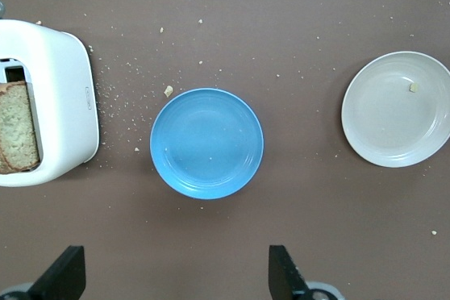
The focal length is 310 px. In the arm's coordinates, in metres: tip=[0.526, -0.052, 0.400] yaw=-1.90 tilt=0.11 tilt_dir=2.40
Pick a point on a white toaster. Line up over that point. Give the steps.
White toaster: pixel (2, 50)
Spot straight below the gripper: (202, 126)
Error right in the picture ≈ -0.247 m
Error up in the picture ≈ 0.127 m
Picture right, in the arm's axes = (cos(yaw), sin(yaw)) = (cos(-1.90), sin(-1.90)) = (-0.323, -0.946)
Picture up, in the arm's axes = (-sin(yaw), cos(yaw)) = (0.946, -0.323)
Move = error right × picture right + error up × picture up = -0.247 × (-0.323, -0.946) + 0.127 × (0.946, -0.323) = (0.200, 0.193) m
Target = tip + move = (0.526, -0.052) + (0.200, 0.193) = (0.726, 0.141) m
Distance to move = √(0.200² + 0.193²) = 0.278 m
Lined up to begin with (within 0.02 m)? 0.278 ≥ 0.02, so no
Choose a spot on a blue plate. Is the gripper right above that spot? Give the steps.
Blue plate: pixel (206, 136)
Spot straight below the gripper: (202, 126)
Error right in the picture ≈ 0.007 m
Error up in the picture ≈ -0.019 m
Picture right, in the arm's axes = (cos(yaw), sin(yaw)) = (cos(-1.90), sin(-1.90)) = (-0.323, -0.946)
Picture up, in the arm's axes = (-sin(yaw), cos(yaw)) = (0.946, -0.323)
Move = error right × picture right + error up × picture up = 0.007 × (-0.323, -0.946) + (-0.019) × (0.946, -0.323) = (-0.020, 0.000) m
Target = tip + move = (0.526, -0.052) + (-0.020, 0.000) = (0.506, -0.052) m
Distance to move = √((-0.020)² + 0.000²) = 0.02000 m
Lined up (within 0.02 m)? 0.02000 ≥ 0.02, so no
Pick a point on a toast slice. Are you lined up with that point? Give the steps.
Toast slice: pixel (6, 126)
Spot straight below the gripper: (202, 126)
Error right in the picture ≈ -0.222 m
Error up in the picture ≈ 0.037 m
Picture right, in the arm's axes = (cos(yaw), sin(yaw)) = (cos(-1.90), sin(-1.90)) = (-0.323, -0.946)
Picture up, in the arm's axes = (-sin(yaw), cos(yaw)) = (0.946, -0.323)
Move = error right × picture right + error up × picture up = -0.222 × (-0.323, -0.946) + 0.037 × (0.946, -0.323) = (0.107, 0.198) m
Target = tip + move = (0.526, -0.052) + (0.107, 0.198) = (0.633, 0.146) m
Distance to move = √(0.107² + 0.198²) = 0.225 m
Lined up (within 0.02 m)? 0.225 ≥ 0.02, so no
